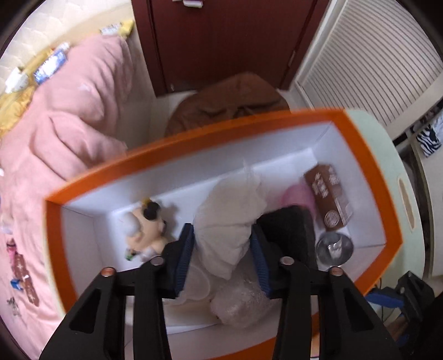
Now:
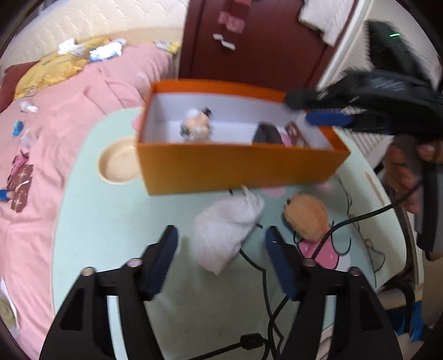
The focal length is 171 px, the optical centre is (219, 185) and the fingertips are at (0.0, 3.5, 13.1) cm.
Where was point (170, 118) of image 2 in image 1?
[111, 210]
